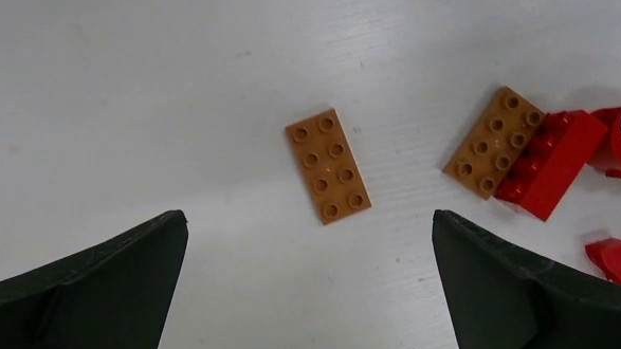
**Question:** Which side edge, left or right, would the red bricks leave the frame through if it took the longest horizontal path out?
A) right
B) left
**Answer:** B

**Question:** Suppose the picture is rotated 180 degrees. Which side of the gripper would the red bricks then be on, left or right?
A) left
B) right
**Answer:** A

